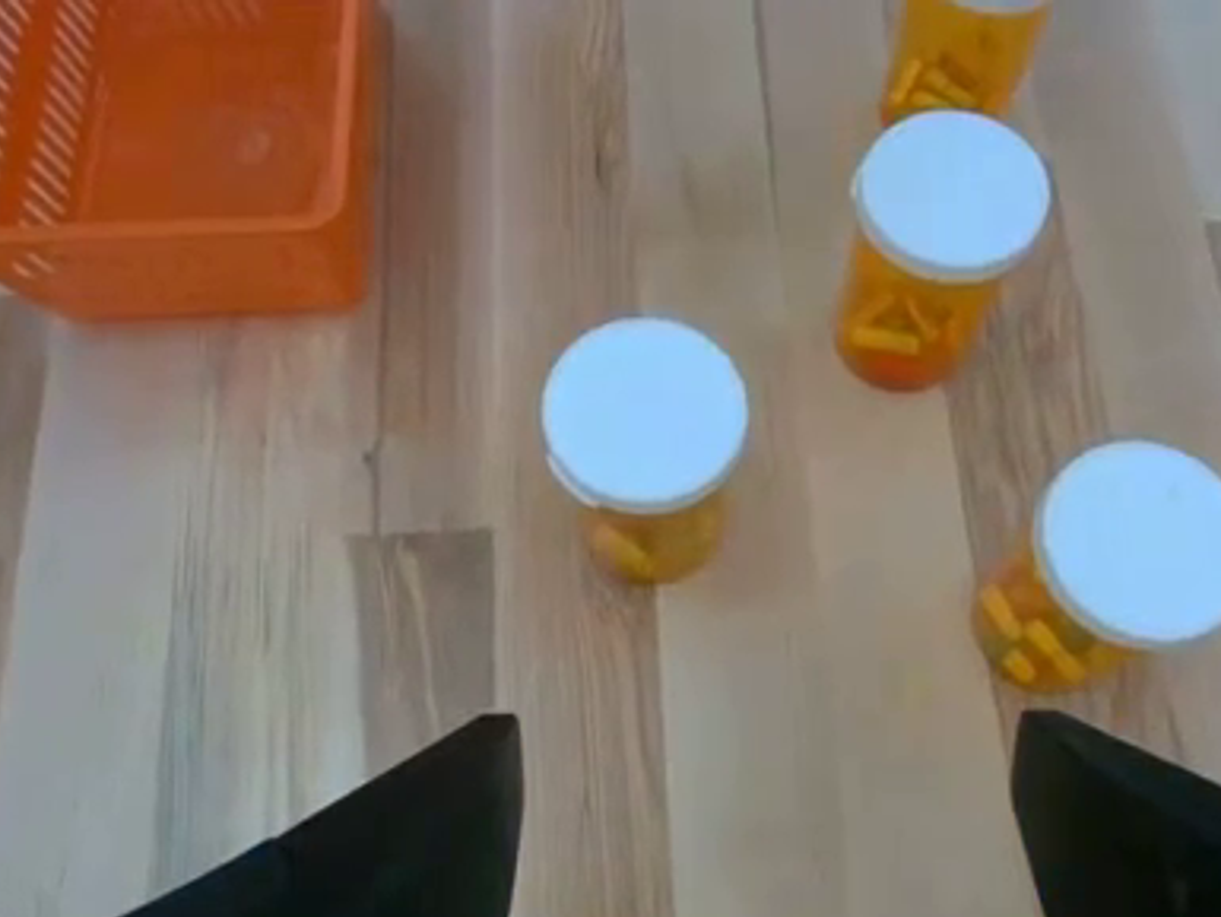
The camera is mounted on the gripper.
Q1. Moving the orange basket at (x=141, y=141) the greatest distance sideways to touch a side border, which border, left or right, would it touch?
A1. right

Q2. Which way should the orange basket at (x=141, y=141) be pushed to move it toward the nearest side edge of the photo, left or right?
A2. left

